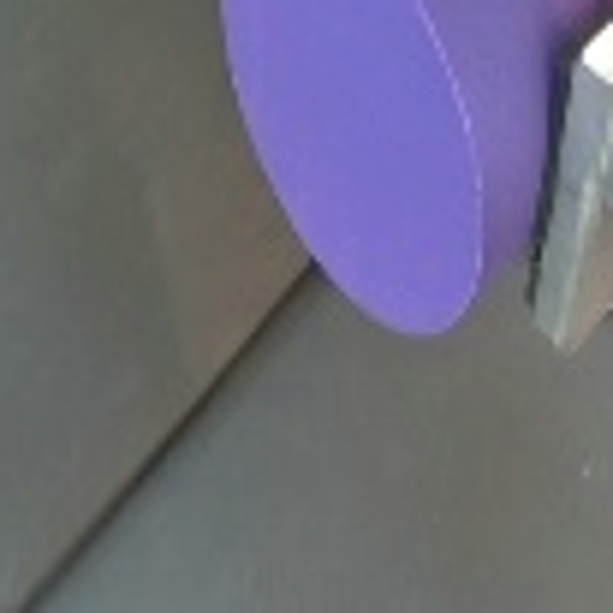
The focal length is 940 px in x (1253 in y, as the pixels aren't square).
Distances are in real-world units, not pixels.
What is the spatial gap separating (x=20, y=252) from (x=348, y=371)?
0.11 metres

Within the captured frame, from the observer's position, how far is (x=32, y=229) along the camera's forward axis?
11.28 inches

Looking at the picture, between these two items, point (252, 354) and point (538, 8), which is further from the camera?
point (252, 354)

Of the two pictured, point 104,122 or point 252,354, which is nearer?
point 104,122

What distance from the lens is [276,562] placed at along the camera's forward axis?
29.2 centimetres

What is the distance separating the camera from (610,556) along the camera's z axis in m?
0.28

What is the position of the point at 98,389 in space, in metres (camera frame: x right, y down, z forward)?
(-0.064, 0.020, 0.297)

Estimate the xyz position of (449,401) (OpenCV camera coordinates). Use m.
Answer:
(0.049, 0.024, 0.314)

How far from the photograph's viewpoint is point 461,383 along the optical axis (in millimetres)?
317

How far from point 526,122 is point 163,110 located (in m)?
0.21

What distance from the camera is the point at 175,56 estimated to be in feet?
1.01

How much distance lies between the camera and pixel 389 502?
0.30m

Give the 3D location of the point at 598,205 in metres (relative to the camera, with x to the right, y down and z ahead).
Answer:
(0.037, -0.010, 0.116)

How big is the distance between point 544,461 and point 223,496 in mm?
105

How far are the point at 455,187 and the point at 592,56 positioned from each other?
0.069 feet

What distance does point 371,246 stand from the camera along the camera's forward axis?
139 mm

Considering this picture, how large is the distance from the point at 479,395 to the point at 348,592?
0.227 feet

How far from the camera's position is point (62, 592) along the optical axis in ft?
0.96

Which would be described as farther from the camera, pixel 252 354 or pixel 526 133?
pixel 252 354

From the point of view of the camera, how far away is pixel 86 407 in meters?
0.29

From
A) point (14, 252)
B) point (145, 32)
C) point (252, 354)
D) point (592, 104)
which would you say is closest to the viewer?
point (592, 104)

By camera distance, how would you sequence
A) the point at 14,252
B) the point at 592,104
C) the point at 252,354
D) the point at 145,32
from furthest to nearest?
1. the point at 252,354
2. the point at 145,32
3. the point at 14,252
4. the point at 592,104
